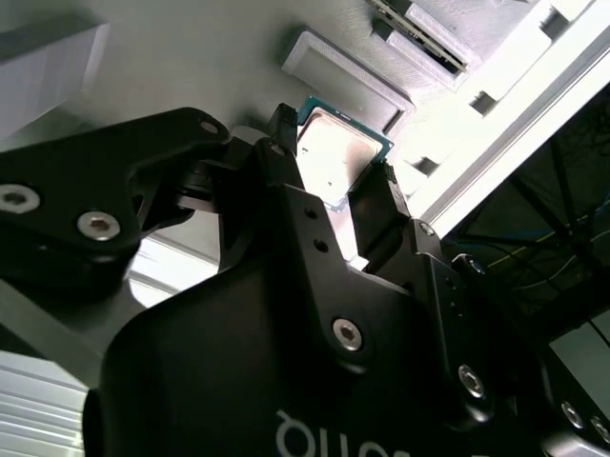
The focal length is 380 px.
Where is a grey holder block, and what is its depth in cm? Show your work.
Position in the image: (341, 80)
Edges: (293, 49), (404, 122)
Size in the image = √((404 − 293)² + (122 − 49)²) = 133 px
True size ≈ 5.7 cm
Depth = focal length × true size ÷ size in the image = 380 × 5.7 ÷ 133 = 16.3 cm
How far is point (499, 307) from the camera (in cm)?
10.8
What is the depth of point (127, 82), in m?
0.165
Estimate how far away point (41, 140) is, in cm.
18.1
